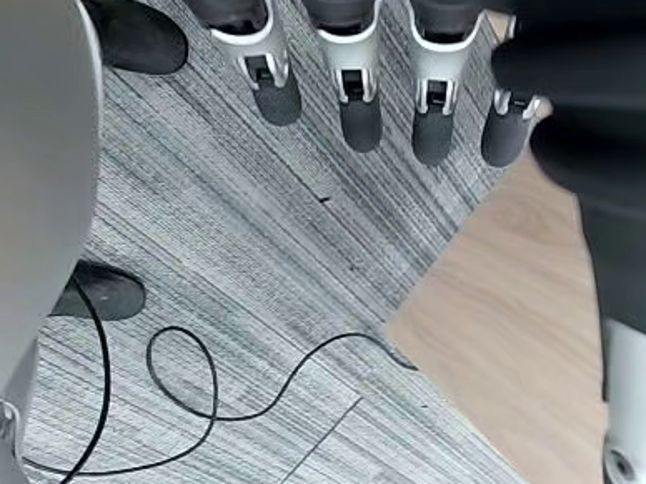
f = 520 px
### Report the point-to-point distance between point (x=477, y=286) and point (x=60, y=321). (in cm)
51.2 cm

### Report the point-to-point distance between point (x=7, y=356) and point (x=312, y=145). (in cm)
58.6 cm

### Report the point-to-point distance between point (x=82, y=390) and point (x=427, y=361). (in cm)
43.6 cm

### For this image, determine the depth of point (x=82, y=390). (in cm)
67.5 cm

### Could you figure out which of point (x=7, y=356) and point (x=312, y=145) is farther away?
point (x=312, y=145)

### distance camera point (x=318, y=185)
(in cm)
70.1 cm

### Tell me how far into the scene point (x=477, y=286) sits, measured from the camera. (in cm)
68.1 cm

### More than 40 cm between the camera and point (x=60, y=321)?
yep

